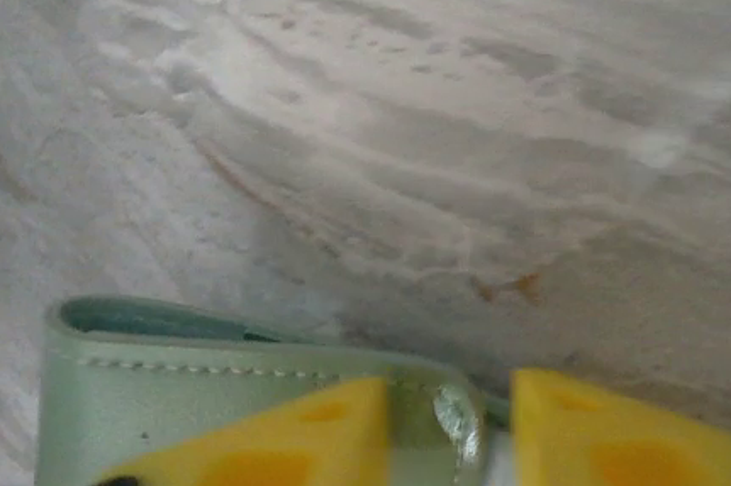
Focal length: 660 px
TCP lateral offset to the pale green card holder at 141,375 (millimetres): 43 left
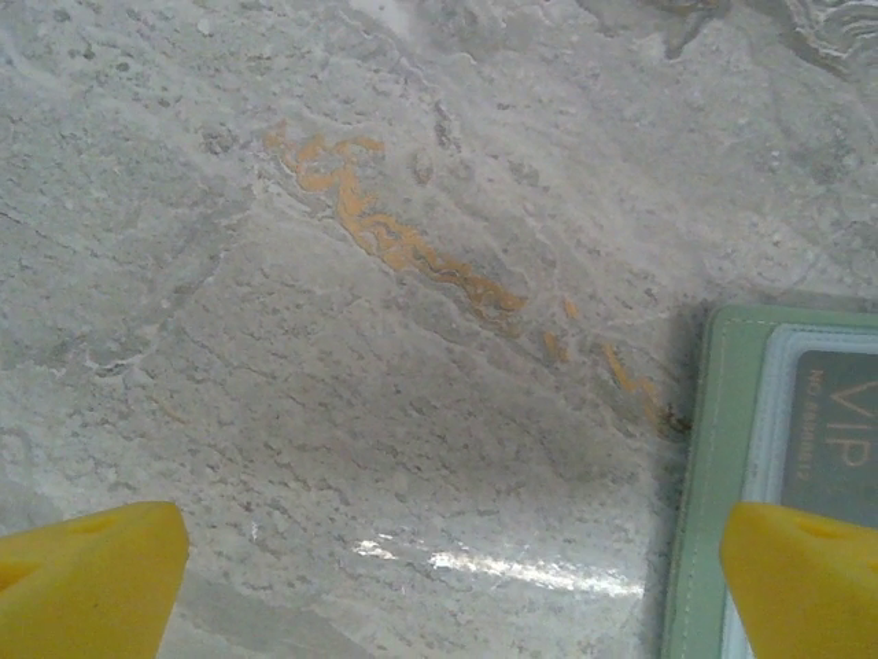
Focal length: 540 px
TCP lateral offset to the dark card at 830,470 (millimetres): 86 right
